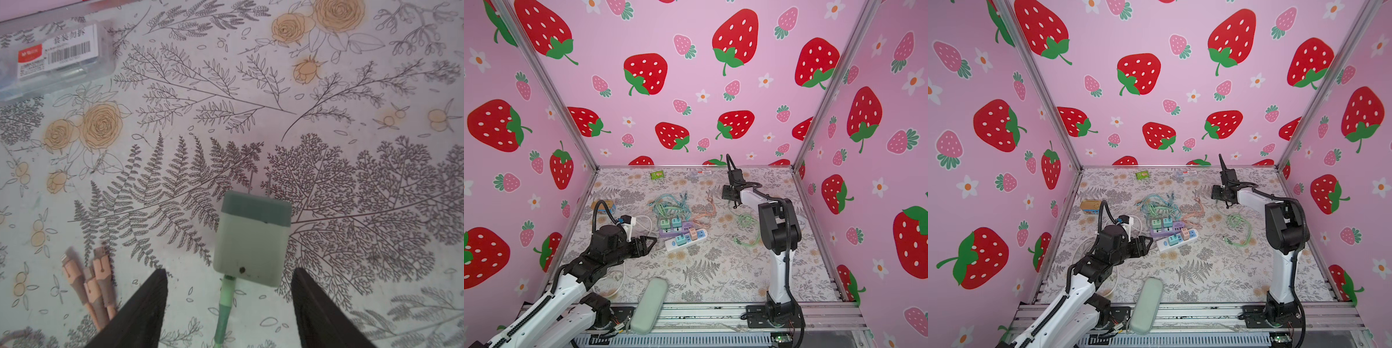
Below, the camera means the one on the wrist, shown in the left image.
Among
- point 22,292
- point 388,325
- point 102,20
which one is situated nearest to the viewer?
point 388,325

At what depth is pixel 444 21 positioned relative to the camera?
0.145 meters

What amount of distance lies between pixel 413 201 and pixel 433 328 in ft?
0.226

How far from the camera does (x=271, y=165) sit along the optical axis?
5.67 inches

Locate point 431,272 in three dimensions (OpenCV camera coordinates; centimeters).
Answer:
(12.2, 5.7, 12.2)

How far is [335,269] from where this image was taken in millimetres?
129

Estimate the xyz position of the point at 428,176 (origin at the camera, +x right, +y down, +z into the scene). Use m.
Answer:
(0.130, 0.002, 0.130)

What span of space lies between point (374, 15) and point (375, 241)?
0.527 feet

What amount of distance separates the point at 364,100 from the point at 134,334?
18.2cm

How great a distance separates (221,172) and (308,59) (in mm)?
108

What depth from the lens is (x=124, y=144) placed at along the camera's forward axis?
161mm

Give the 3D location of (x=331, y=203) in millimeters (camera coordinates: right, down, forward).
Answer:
(68, 18, 135)

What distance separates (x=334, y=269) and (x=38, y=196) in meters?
0.237

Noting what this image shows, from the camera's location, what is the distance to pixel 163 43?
0.172 m

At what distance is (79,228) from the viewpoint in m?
0.154

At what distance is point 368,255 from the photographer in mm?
128

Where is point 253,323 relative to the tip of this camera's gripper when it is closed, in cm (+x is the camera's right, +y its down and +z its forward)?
(1.7, 4.3, 3.5)

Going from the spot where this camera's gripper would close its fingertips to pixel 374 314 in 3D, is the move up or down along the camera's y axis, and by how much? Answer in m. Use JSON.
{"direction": "down", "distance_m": 0.032}

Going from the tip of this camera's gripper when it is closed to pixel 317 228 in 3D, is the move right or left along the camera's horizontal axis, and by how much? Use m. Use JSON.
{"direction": "right", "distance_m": 0.060}

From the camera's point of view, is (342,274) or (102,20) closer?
(342,274)

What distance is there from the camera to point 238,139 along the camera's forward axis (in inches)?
5.90

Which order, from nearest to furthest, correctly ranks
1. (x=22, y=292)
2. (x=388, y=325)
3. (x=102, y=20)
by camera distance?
(x=388, y=325) → (x=22, y=292) → (x=102, y=20)

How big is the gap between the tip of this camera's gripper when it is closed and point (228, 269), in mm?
19

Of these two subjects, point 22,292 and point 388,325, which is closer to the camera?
point 388,325

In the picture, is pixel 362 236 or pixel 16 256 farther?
pixel 16 256

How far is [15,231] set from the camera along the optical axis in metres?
0.161
